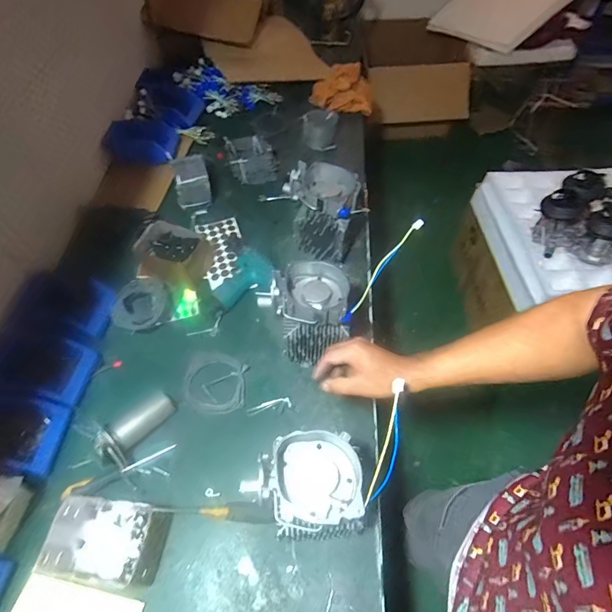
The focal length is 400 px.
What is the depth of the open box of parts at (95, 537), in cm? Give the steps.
Opposite edges: (50, 526), (161, 557)
Actual size ≈ 17.8 cm
Apparent size = √((161 - 50)² + (557 - 526)²) = 115 px
Distance from the camera = focal length × actual size / apparent size = 400 × 17.8 / 115 = 61.9 cm
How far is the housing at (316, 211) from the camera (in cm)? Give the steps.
Opposite edges: (288, 176), (350, 247)
Actual size ≈ 21.4 cm
Apparent size = √((350 - 288)² + (247 - 176)²) = 94 px
Distance from the camera = focal length × actual size / apparent size = 400 × 21.4 / 94 = 91.1 cm
